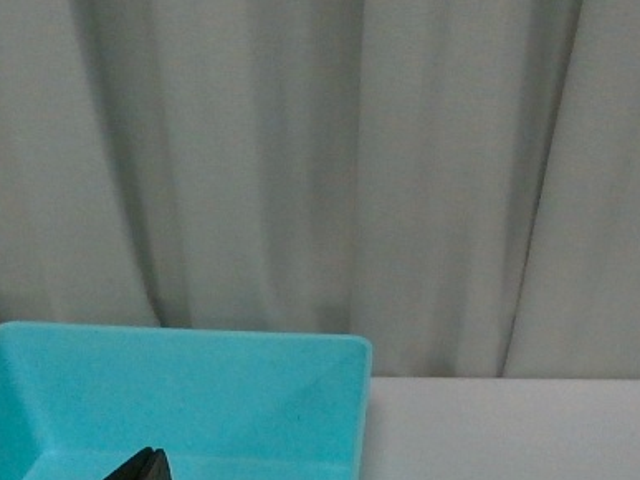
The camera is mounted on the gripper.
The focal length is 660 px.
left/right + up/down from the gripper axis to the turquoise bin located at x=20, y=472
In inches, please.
Go 9.5 in left and 9.6 in down.

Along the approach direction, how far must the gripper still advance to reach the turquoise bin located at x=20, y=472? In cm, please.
Close to 25.2 cm.

